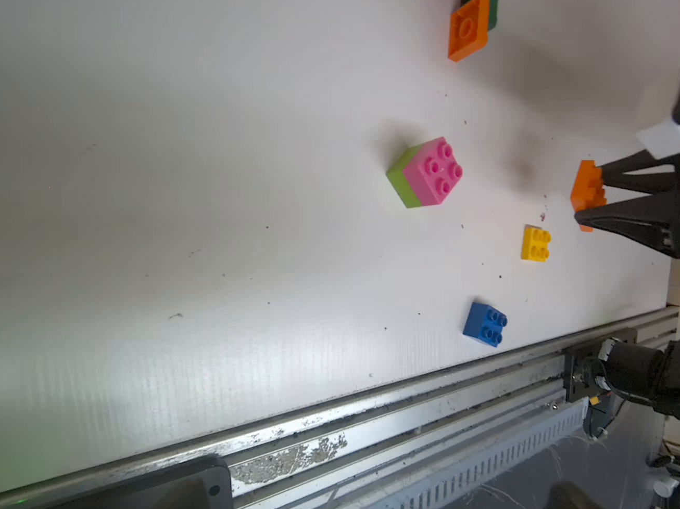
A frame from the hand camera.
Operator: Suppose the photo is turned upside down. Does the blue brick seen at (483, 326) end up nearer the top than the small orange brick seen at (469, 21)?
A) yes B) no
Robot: A)
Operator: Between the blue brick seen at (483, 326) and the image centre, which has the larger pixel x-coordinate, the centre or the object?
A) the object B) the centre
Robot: A)
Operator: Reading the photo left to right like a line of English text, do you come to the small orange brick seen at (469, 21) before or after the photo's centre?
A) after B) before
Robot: A)
